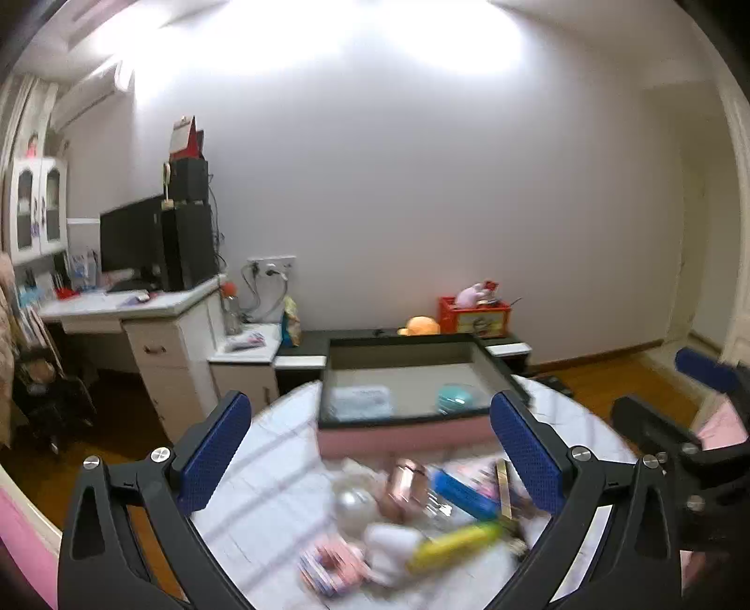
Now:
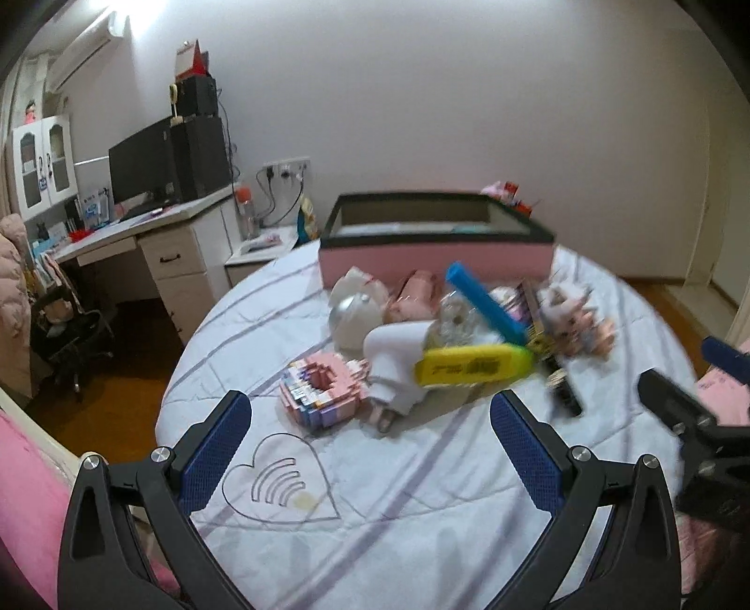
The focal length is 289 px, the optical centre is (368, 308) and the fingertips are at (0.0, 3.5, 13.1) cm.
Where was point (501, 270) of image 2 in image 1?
[480, 436]
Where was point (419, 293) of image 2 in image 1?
[408, 487]
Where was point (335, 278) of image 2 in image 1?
[332, 458]
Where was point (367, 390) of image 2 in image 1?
[368, 570]
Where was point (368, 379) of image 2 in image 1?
[369, 563]
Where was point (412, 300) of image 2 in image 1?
[402, 493]
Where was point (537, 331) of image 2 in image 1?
[504, 512]
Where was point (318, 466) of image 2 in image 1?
out of view
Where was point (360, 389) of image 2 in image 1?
[362, 568]
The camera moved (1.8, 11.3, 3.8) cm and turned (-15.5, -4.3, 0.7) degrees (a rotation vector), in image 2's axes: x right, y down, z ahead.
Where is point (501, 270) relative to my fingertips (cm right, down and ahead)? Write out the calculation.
Match in image 1: (480, 436)
Lens distortion: too large to triangulate
Depth by eye ≈ 30.4 cm
Right of the camera ≈ 15.2 cm
Down from the camera ≈ -4.3 cm
Offset = (right, down, depth) - fingertips = (15.2, -4.3, 30.4) - (0.0, 3.5, 13.1) = (15.2, -7.8, 17.3) cm
Between the fingers? no
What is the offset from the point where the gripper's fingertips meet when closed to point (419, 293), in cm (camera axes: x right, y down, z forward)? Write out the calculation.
Match in image 1: (408, 487)
Lens distortion: too large to triangulate
Depth by eye ≈ 23.0 cm
Right of the camera = (x - centre x) · depth / focal length = (419 - 368) · 23.0 / 289 = 4.1 cm
Down from the camera = (y - centre y) · depth / focal length = (293 - 308) · 23.0 / 289 = -1.2 cm
Offset = (right, down, depth) - fingertips = (4.1, -1.2, 23.0) - (0.0, 3.5, 13.1) = (4.1, -4.7, 9.9) cm
Between the fingers? no
